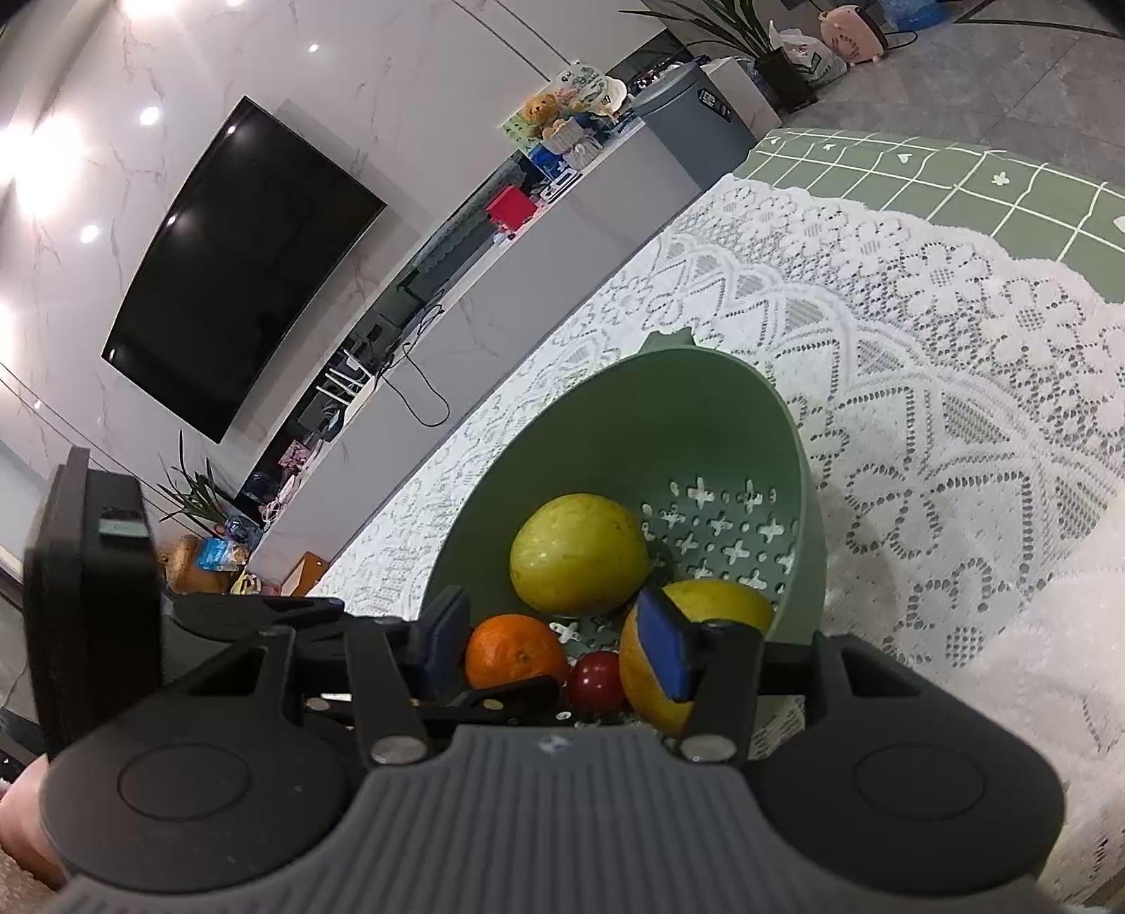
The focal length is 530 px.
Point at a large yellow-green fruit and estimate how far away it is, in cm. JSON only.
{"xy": [580, 560], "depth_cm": 24.3}
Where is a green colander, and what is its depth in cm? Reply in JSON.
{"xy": [677, 433], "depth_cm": 26.2}
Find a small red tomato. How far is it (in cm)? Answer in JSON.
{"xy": [595, 690], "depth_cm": 20.4}
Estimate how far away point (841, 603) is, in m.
0.188
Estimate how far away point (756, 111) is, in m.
1.366
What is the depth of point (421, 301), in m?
1.909
